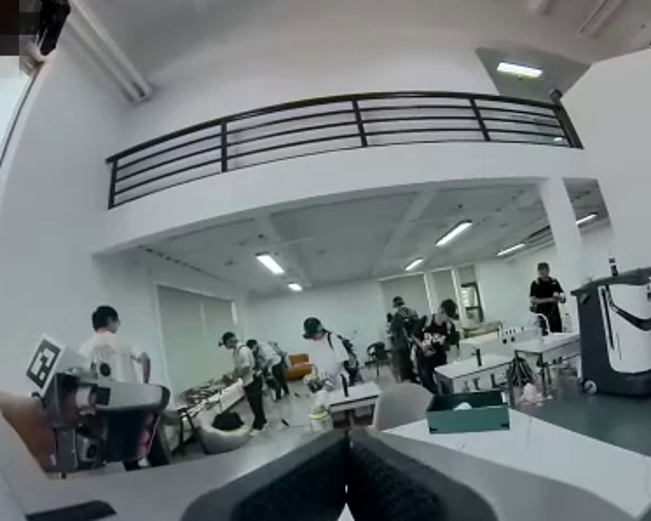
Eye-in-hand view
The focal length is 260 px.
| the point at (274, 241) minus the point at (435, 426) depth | 3.21 m |
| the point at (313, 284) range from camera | 5.66 m |
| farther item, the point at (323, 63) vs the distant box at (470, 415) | The point at (323, 63) |
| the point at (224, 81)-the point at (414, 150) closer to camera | The point at (414, 150) |
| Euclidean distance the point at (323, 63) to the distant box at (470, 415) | 4.05 m |
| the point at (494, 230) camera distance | 5.08 m |
